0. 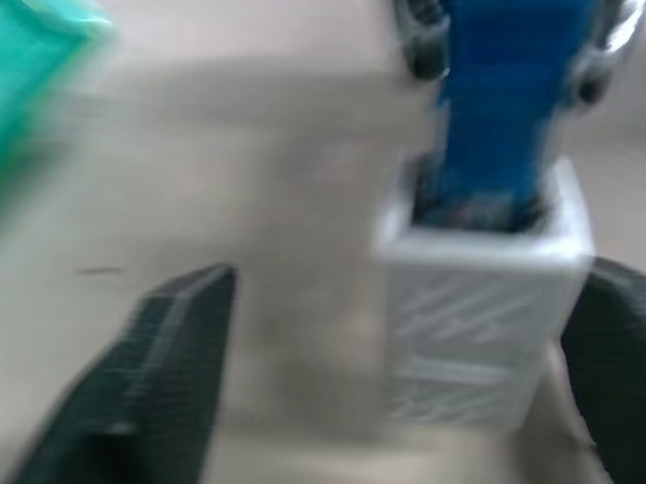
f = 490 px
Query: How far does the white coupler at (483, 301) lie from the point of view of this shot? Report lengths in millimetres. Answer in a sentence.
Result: The camera is separated from the white coupler at (483, 301) by 72 mm.
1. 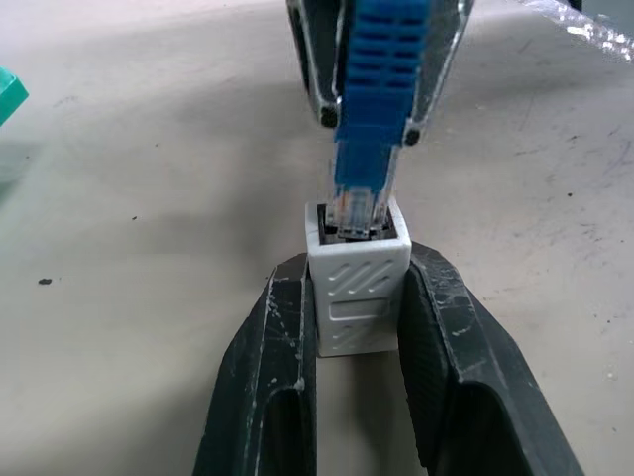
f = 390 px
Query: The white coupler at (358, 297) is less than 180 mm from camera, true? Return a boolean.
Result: true
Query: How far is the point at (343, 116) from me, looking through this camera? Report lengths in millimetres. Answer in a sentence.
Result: Relative to the camera, the point at (343, 116) sits at a depth of 64 mm.
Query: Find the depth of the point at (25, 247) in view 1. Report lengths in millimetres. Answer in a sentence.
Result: From the look of it, the point at (25, 247) in view 1 is 121 mm from the camera.
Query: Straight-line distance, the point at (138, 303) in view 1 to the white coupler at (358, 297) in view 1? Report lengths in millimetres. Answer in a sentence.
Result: The distance separating the point at (138, 303) in view 1 and the white coupler at (358, 297) in view 1 is roughly 60 mm.
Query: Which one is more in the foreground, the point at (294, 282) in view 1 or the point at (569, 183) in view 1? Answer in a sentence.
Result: Out of the point at (294, 282) in view 1 and the point at (569, 183) in view 1, closest to the camera is the point at (294, 282) in view 1.
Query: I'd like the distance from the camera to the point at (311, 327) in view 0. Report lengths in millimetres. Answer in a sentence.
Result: The estimated depth of the point at (311, 327) in view 0 from the camera is 106 mm.
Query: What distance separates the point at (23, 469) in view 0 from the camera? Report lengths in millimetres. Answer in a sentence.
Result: The point at (23, 469) in view 0 has a depth from the camera of 59 mm.
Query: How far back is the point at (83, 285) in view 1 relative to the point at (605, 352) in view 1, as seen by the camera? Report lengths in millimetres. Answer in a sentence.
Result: Seen from the camera, the point at (83, 285) in view 1 lies further off than the point at (605, 352) in view 1 by about 22 mm.
